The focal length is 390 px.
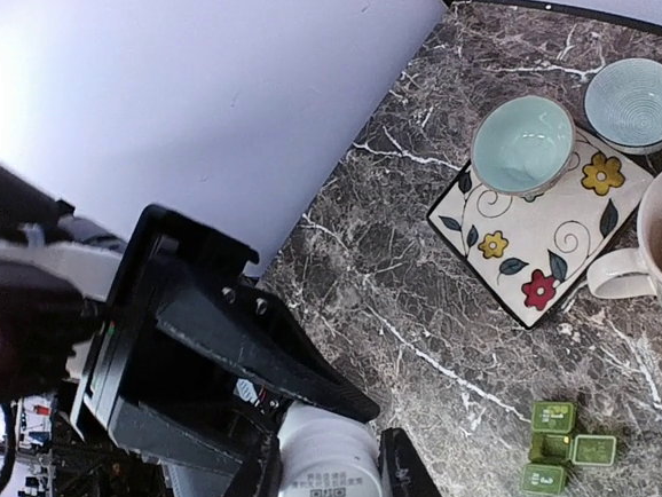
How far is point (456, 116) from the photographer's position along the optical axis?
1.743 feet

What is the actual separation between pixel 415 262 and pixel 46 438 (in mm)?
3627

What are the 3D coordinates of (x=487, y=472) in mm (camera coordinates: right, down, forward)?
(160, 229, 336)

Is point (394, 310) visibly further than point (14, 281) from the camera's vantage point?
Yes

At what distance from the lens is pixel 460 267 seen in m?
0.45

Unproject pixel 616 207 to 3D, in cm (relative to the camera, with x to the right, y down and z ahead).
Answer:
(28.3, -4.0, 31.7)

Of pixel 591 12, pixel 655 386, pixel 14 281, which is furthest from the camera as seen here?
pixel 591 12

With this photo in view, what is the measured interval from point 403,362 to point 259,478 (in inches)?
16.40

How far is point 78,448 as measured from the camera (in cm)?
263.6

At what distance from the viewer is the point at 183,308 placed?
4.55 inches

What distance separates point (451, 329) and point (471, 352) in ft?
0.13

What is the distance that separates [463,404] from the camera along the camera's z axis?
387 mm

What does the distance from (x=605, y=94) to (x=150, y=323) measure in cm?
44.4

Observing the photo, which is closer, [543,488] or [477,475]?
[543,488]

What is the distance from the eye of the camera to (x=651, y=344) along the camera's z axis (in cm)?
26.5

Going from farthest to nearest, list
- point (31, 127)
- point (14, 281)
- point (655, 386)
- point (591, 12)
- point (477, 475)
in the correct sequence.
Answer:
point (31, 127), point (591, 12), point (477, 475), point (655, 386), point (14, 281)

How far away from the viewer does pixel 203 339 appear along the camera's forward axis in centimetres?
11.3

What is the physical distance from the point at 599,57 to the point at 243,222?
65.3 cm

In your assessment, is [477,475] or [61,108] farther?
[61,108]

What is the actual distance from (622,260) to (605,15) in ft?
1.36

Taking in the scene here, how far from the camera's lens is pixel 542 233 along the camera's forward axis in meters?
0.38

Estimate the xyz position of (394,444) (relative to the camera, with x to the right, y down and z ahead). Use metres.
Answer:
(0.015, 0.045, 0.082)

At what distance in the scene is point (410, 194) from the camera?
1.806 ft
